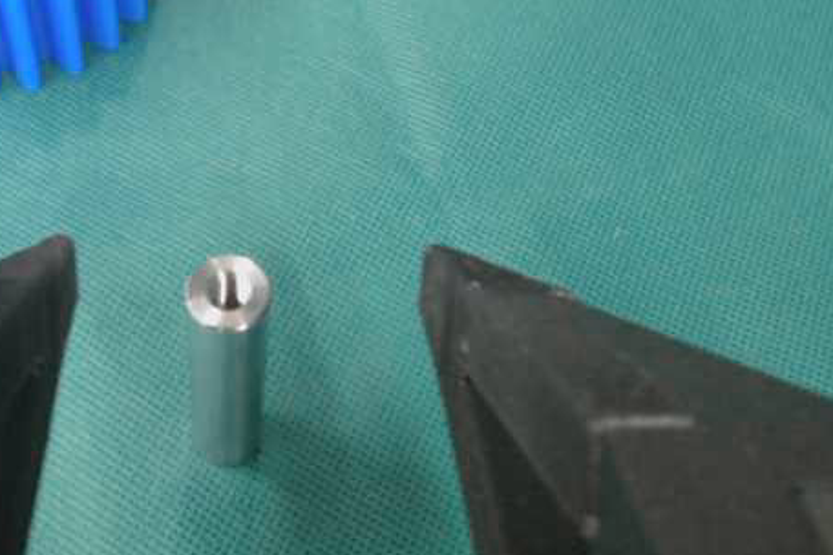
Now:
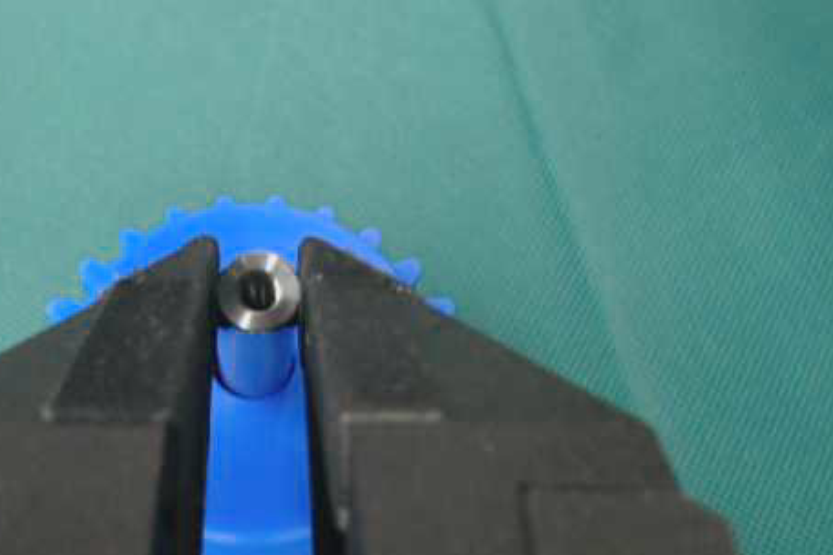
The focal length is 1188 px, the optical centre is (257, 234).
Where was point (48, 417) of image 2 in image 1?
on the gripper
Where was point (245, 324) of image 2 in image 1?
moved
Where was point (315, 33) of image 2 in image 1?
out of view
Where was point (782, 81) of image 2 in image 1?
out of view
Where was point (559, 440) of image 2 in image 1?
on the gripper
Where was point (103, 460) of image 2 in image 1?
on the gripper
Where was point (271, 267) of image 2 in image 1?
moved
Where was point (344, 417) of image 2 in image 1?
on the gripper
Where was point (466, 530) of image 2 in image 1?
on the gripper
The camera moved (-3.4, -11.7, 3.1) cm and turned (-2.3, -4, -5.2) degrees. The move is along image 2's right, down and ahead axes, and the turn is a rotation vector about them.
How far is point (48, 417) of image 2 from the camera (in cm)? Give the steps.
In image 1: it moves with the camera, so can't triangulate
Depth by eye ~ 9.6 cm
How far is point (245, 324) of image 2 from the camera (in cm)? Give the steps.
In image 1: it moved, so can't triangulate
Depth by eye ~ 13.7 cm
